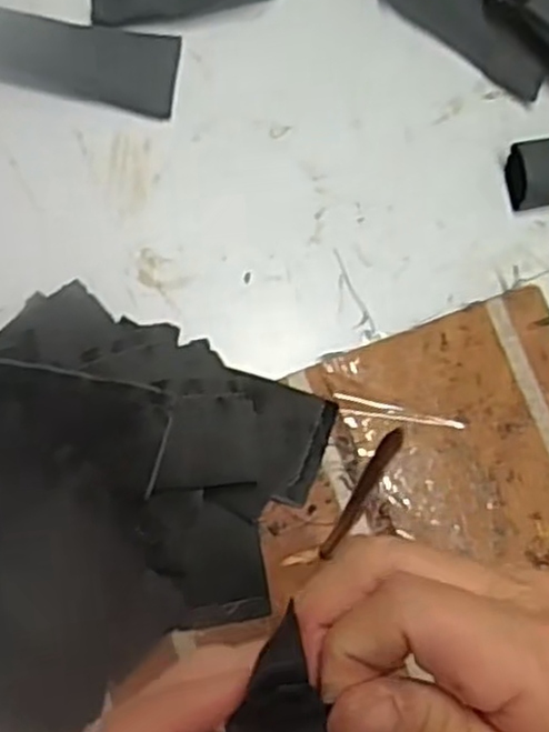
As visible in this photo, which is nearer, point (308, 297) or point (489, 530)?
point (489, 530)

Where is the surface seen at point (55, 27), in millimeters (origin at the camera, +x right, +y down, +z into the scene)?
(-115, -173, 471)

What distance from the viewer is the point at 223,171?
0.467 m

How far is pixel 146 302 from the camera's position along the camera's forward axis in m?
0.439

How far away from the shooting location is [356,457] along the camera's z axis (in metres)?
0.408

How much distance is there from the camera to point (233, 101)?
479 mm

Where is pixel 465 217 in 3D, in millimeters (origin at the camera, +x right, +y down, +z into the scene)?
(102, -76, 461)

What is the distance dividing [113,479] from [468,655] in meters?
0.229

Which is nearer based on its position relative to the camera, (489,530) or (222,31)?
(489,530)

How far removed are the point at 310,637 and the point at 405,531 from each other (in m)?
0.207

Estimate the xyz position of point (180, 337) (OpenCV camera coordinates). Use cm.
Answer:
(-4.7, -1.2, 42.7)

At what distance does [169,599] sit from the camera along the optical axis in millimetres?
368

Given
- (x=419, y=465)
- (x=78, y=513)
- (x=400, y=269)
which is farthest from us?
(x=400, y=269)

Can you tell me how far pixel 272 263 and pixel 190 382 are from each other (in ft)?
0.280

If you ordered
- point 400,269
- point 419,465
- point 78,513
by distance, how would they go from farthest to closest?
1. point 400,269
2. point 419,465
3. point 78,513

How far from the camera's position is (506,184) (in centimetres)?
46.6

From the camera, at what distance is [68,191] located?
456 mm

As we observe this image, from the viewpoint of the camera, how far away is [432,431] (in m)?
0.412

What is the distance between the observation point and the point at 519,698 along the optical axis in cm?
17.4

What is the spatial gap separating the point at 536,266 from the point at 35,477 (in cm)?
27.8

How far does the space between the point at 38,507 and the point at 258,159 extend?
22.1 cm

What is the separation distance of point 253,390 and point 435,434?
9.2 centimetres
